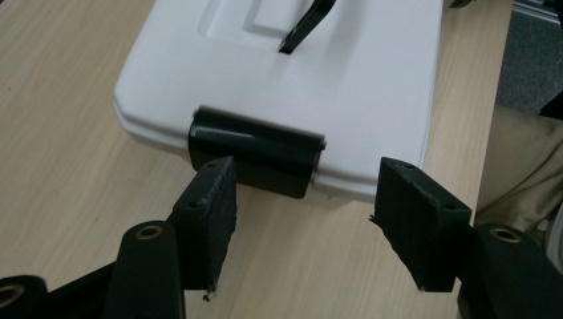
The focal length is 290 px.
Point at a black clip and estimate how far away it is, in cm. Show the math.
Location: (256, 152)
Edges: (189, 136), (316, 168)
Apparent size = sqrt((316 - 189)^2 + (168 - 136)^2) = 131 px
Physical size: about 6.7 cm
Depth = focal length * physical size / apparent size = 290 * 6.7 / 131 = 14.8 cm
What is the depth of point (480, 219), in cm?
39.5
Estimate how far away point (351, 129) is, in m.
0.150
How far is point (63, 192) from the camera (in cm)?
28.8
